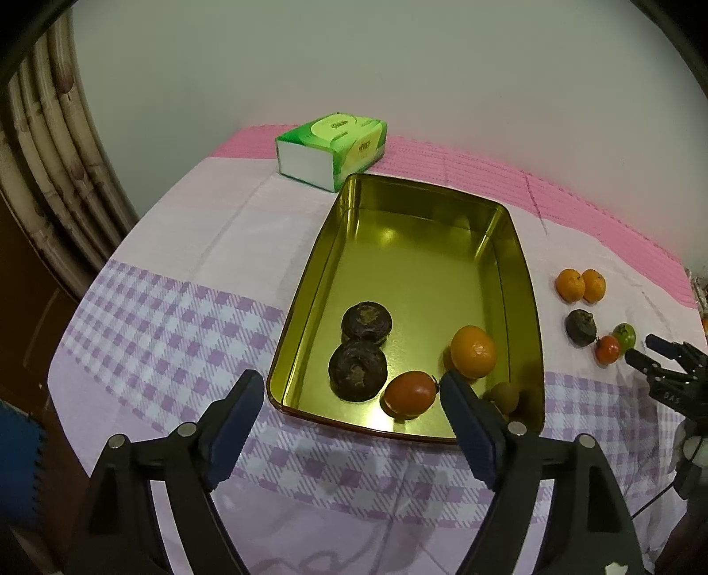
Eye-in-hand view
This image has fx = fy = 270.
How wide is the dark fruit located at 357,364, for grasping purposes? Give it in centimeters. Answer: 4
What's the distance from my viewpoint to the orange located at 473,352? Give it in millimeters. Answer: 180
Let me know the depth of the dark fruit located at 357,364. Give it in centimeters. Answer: 18
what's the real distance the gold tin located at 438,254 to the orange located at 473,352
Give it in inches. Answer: 5
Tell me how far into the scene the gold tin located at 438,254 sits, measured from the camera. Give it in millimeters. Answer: 267
